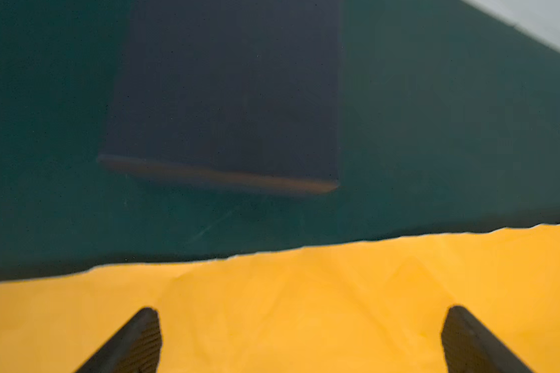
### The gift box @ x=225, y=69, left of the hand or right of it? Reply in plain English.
Hmm, left.

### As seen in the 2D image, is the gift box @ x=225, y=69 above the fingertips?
Yes.

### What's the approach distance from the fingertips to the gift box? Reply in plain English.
138 mm forward.

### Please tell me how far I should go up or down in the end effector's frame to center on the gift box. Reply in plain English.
34 mm up in the tool frame.

